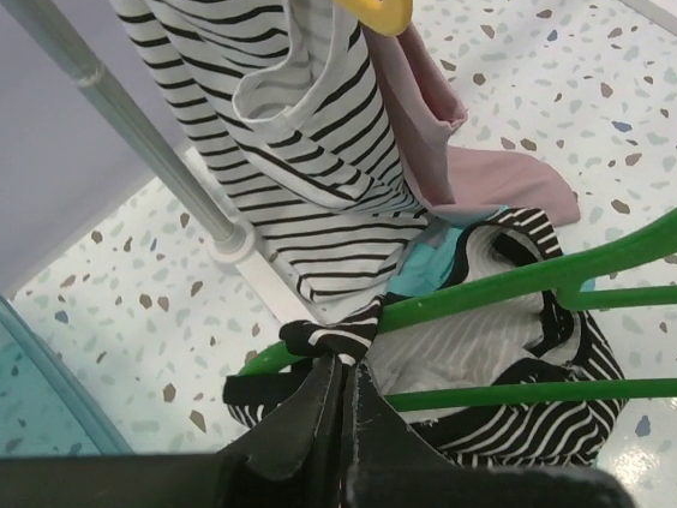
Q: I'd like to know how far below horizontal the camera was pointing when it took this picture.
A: Approximately 62°
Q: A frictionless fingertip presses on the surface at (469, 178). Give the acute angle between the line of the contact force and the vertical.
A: Approximately 12°
